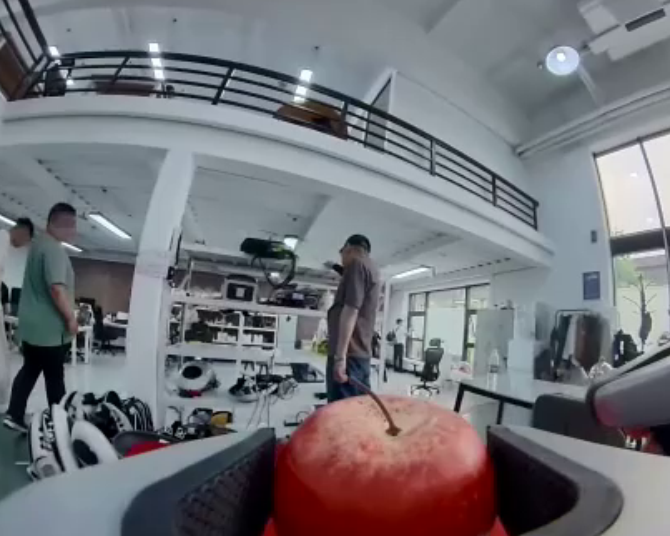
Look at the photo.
[INFO] the spot at pixel (454, 282) distance from viewpoint: 17.8 ft
[INFO] the spot at pixel (236, 277) camera depth: 7.3 ft
[INFO] the spot at pixel (398, 100) camera depth: 11.0 ft
[INFO] the spot at pixel (496, 190) distance to camera: 11.5 ft
[INFO] the spot at pixel (356, 300) z distance from camera: 4.5 ft
[INFO] line length the spot at pixel (306, 157) to the spot at pixel (443, 132): 8.2 ft
[INFO] line length the spot at pixel (496, 190) to the spot at pixel (356, 300): 11.7 ft
